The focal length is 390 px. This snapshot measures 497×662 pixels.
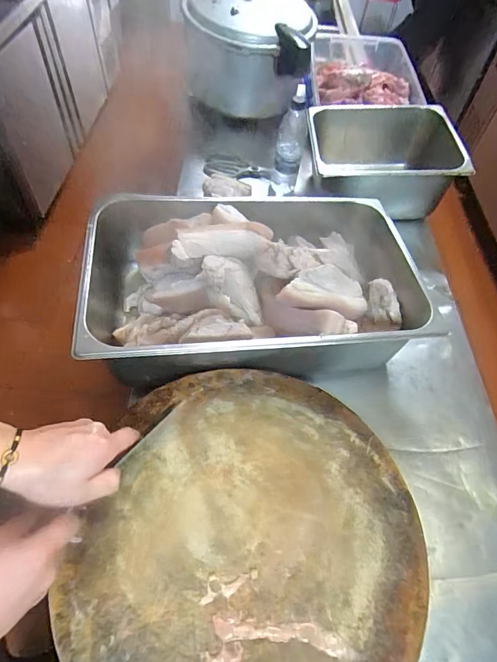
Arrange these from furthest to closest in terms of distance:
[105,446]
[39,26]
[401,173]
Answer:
[39,26] > [401,173] > [105,446]

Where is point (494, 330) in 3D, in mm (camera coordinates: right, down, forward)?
(963, -4, 1541)

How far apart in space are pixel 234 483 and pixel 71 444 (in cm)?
20.4

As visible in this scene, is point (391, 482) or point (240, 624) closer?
point (240, 624)

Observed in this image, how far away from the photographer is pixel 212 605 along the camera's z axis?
0.414 meters

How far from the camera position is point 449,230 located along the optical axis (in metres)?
1.433

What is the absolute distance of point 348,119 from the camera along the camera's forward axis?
3.364 ft

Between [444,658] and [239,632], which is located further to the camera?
[444,658]

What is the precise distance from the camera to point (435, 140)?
1029mm

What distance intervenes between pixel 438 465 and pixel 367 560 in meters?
0.224

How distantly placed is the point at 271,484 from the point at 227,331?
0.209 m

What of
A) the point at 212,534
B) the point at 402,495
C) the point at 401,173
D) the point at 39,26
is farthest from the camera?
the point at 39,26

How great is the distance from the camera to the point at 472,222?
1440 mm

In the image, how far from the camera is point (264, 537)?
17.97 inches

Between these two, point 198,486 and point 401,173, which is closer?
point 198,486

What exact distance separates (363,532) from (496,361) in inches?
55.51

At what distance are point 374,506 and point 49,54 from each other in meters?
2.266

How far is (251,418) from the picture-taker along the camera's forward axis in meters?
0.537

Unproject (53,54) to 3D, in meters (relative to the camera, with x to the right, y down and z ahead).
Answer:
(-0.898, -1.277, 1.814)

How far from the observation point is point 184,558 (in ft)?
1.424

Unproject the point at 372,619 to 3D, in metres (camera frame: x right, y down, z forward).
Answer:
(0.131, 0.306, 0.417)

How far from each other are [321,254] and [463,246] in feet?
3.617

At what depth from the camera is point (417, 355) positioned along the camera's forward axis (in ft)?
2.394
